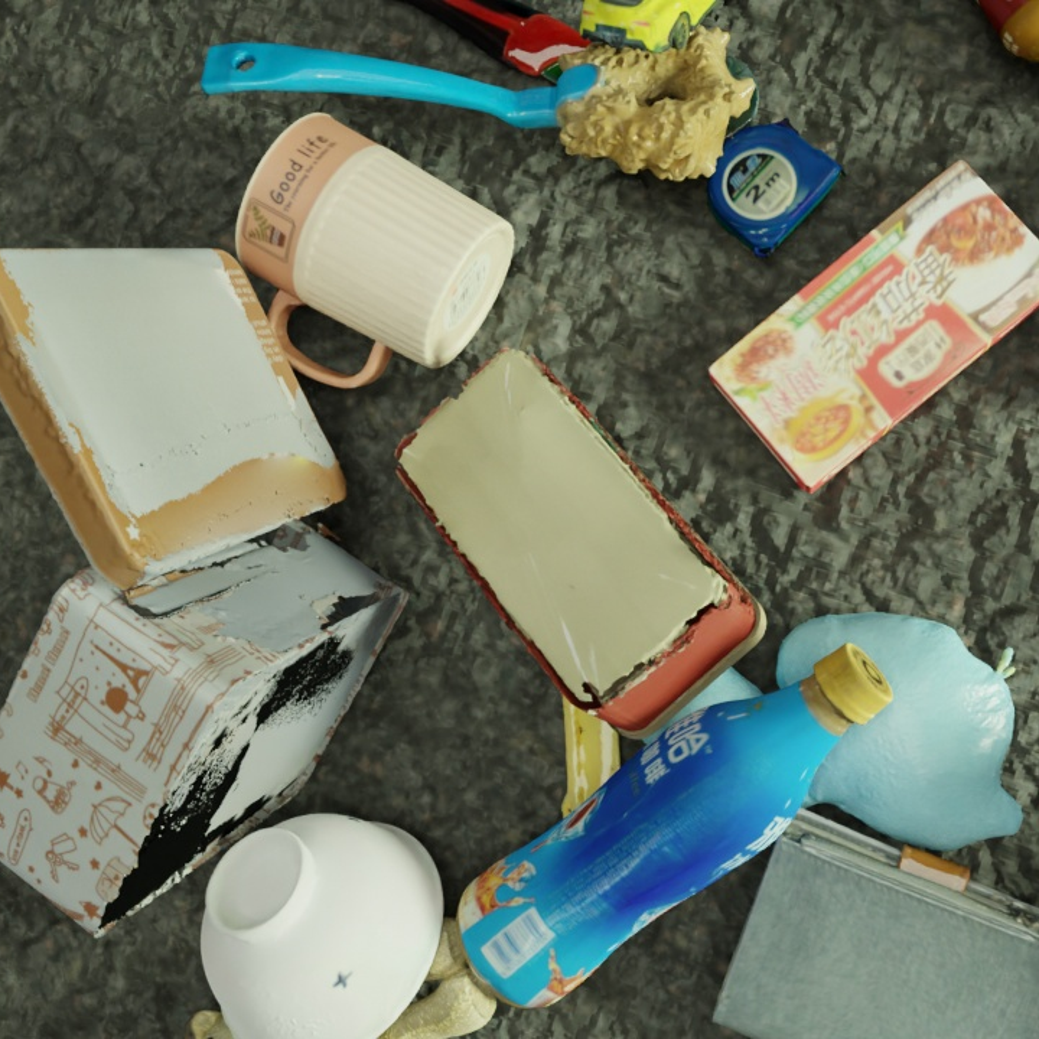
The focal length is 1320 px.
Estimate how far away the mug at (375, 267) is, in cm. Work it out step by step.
Opposite edges: (245, 189), (480, 329)
True span: about 13.1 cm
Span in pixels = sqrt((480 - 245)^2 + (329 - 189)^2) = 274 px
Depth = focal length * true span / span in pixels = 1320 * 13.1 / 274 = 63.1 cm
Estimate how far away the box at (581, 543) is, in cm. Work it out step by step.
Opposite edges: (442, 402), (699, 693)
True span: about 17.0 cm
Span in pixels = sqrt((699 - 442)^2 + (693 - 402)^2) = 388 px
Depth = focal length * true span / span in pixels = 1320 * 17.0 / 388 = 57.8 cm
